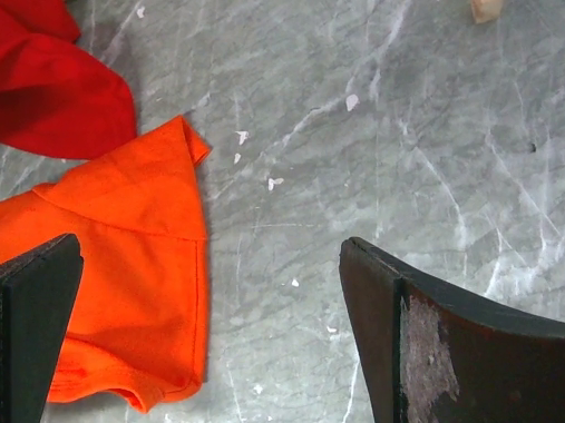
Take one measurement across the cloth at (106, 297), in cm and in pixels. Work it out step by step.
Actual size ≈ 15.8 cm
Edges: (54, 184), (156, 402)
Size in pixels = √((156 - 54)² + (402 - 184)²) = 241 px
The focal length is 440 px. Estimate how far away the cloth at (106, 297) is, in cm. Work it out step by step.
Distance = focal length × actual size / size in pixels = 440 × 15.8 / 241 = 28.8 cm
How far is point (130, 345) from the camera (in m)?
0.298
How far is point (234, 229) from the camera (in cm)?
30.6
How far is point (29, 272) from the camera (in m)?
0.111
